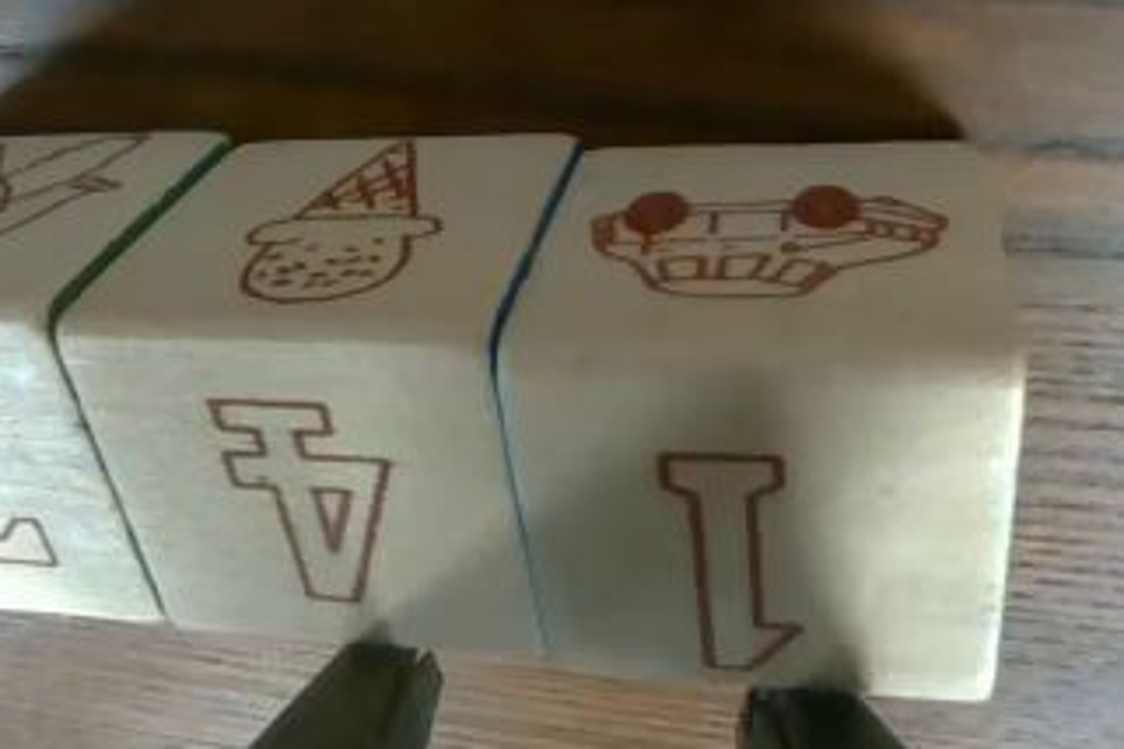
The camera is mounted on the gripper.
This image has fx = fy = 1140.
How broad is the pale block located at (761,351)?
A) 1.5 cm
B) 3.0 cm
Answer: B
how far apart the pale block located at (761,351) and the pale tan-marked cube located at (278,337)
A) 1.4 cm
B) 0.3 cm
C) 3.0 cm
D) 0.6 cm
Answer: C
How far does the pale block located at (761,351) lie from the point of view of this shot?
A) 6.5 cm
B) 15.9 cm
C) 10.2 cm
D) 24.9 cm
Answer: A
